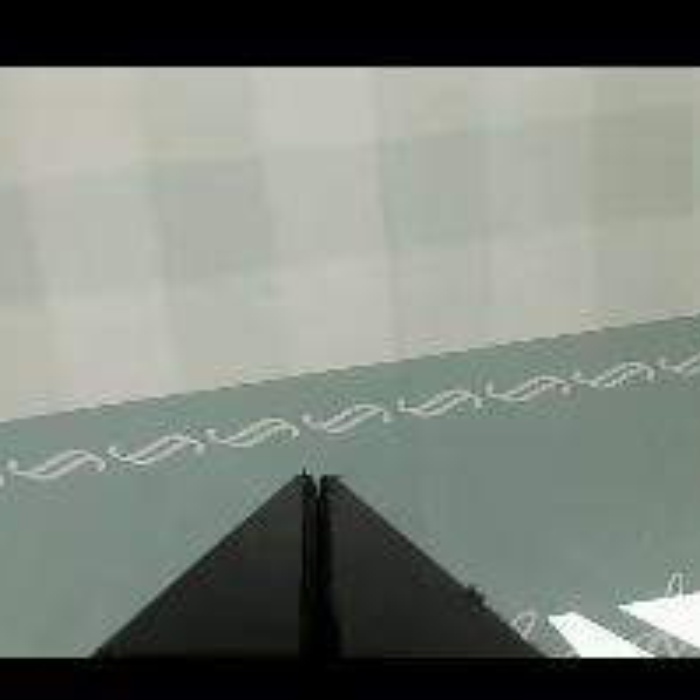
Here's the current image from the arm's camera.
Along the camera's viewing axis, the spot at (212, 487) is 31 cm out.
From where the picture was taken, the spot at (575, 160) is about 31 cm away.
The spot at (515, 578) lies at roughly 34 cm from the camera.
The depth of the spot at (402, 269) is 31 cm.
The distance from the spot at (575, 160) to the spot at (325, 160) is 9 cm.
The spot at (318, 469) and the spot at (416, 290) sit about 8 cm from each other.
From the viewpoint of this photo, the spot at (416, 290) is 31 cm away.
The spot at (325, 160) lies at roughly 30 cm from the camera.
